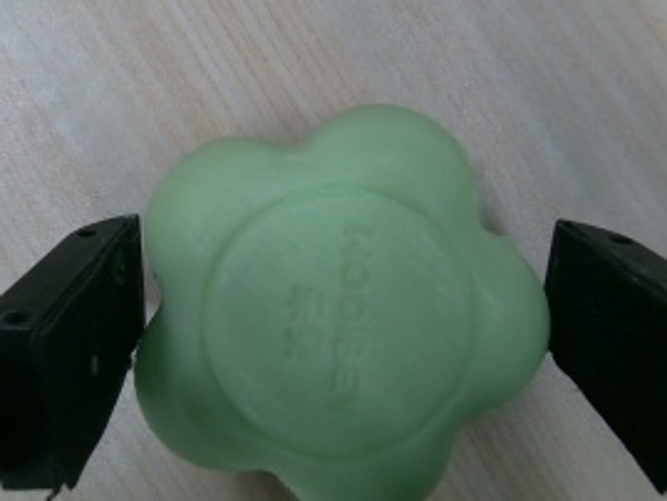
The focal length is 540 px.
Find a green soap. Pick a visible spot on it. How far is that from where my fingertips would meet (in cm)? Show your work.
Where the fingertips would meet: at (331, 236), depth ~ 11.2 cm
Green soap: at (340, 311), depth ~ 7.6 cm
Forward = object depth - fingertip depth = 7.6 - 11.2 = -3.6 cm
Right of the fingertips ~ -0.2 cm
Down from the fingertips ~ 0.8 cm
Total distance = sqrt(forward**2 + right**2 + down**2) = sqrt((-3.6)**2 + (-0.2)**2 + 0.8**2) = 3.7 cm
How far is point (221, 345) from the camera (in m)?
0.076
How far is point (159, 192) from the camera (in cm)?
8.2
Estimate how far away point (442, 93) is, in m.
0.111
